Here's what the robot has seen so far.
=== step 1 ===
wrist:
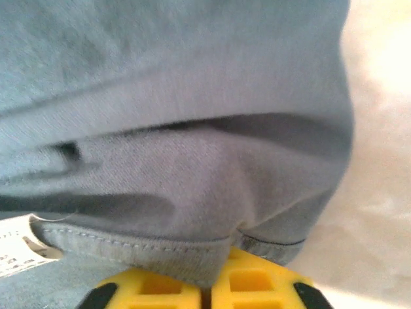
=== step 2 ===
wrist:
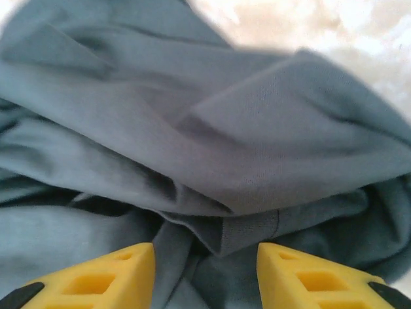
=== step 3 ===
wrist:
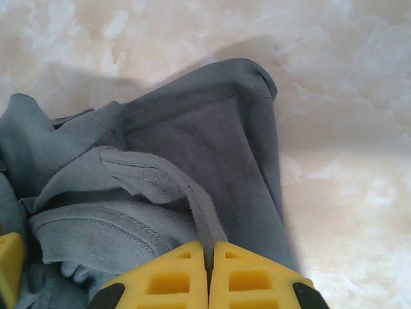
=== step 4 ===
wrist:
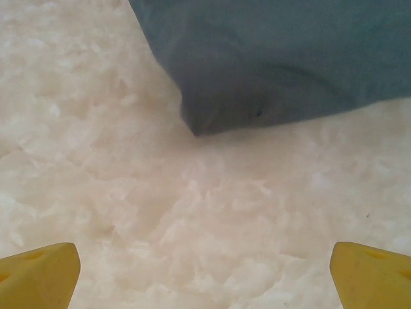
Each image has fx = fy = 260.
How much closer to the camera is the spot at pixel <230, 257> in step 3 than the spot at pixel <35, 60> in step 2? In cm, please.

8.7cm

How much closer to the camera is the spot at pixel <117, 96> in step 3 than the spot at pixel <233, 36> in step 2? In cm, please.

3.2cm

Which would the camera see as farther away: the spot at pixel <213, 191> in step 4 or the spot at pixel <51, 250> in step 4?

the spot at pixel <213, 191> in step 4

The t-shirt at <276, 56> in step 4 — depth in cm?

approx. 21.6cm

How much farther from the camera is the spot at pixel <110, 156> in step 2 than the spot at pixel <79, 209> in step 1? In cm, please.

6.5cm

